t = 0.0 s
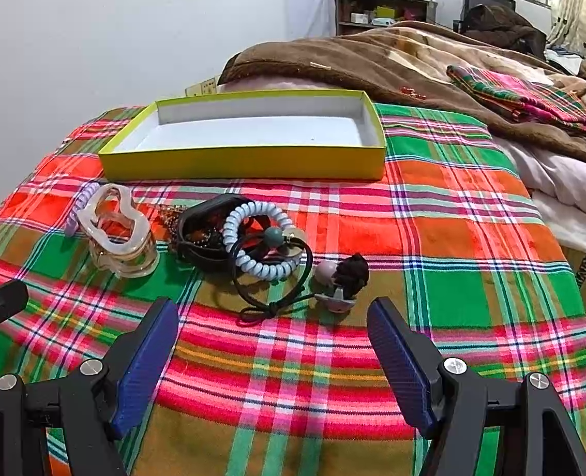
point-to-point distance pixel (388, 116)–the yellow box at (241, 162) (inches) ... 8.5
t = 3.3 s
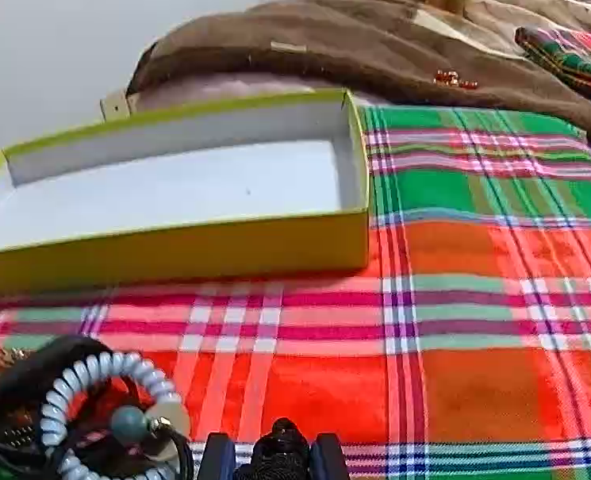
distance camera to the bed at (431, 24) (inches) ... 25.1
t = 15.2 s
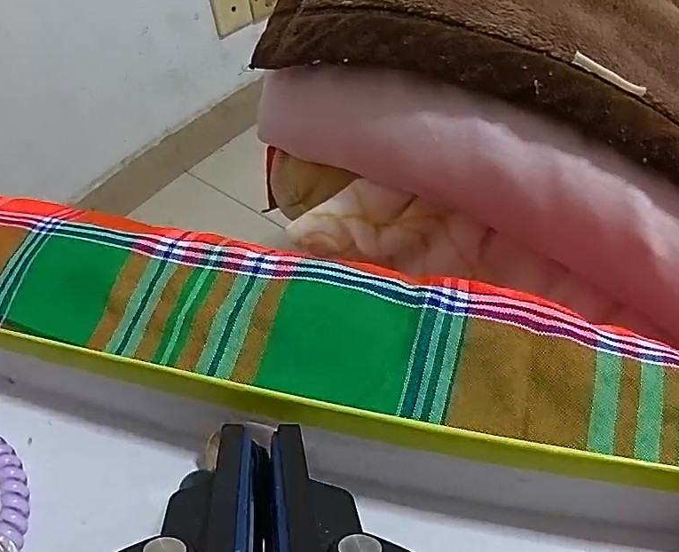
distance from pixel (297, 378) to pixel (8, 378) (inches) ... 3.9
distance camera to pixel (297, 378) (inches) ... 6.3
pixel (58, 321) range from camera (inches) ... 7.0
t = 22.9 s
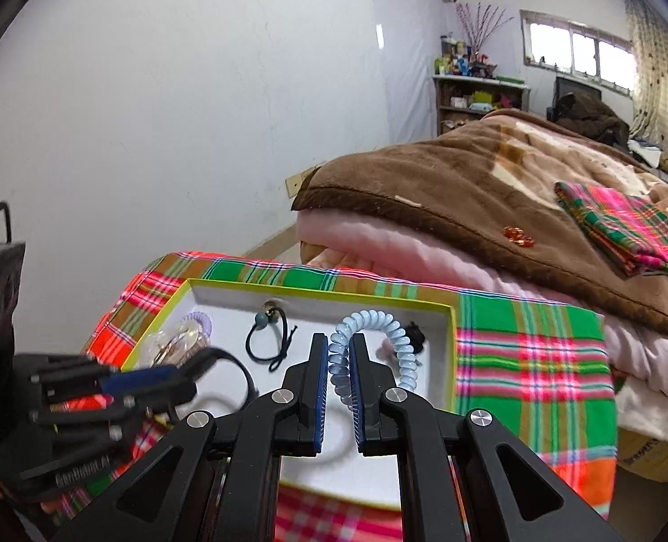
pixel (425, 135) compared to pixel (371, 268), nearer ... pixel (371, 268)
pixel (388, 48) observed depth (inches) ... 47.6
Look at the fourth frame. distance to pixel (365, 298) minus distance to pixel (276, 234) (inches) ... -38.2
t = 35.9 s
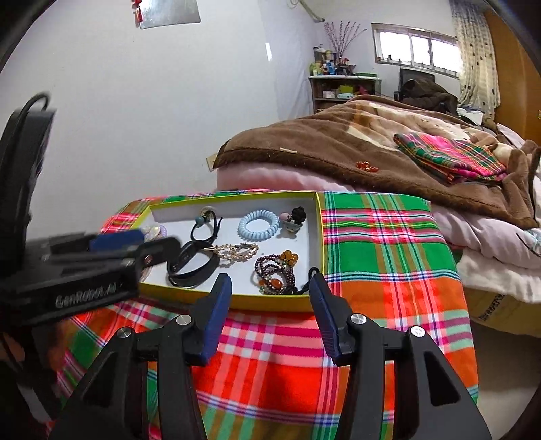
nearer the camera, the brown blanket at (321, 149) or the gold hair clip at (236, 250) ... gold hair clip
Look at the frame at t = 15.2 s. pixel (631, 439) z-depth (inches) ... 5.4
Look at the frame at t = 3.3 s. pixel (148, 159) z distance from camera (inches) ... 13.7
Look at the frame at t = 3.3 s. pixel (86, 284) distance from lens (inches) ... 9.2
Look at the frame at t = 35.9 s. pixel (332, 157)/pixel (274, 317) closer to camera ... pixel (274, 317)
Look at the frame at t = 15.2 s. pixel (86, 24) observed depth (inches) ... 29.4
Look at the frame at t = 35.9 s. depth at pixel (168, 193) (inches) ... 40.1
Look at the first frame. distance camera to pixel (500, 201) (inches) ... 9.6
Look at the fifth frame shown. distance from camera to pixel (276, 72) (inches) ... 54.0
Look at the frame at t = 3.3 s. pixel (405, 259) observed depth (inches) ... 8.9
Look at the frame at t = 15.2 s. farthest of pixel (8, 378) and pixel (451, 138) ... pixel (451, 138)
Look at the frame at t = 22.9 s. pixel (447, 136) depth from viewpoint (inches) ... 24.7
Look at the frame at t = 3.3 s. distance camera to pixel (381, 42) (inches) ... 21.7
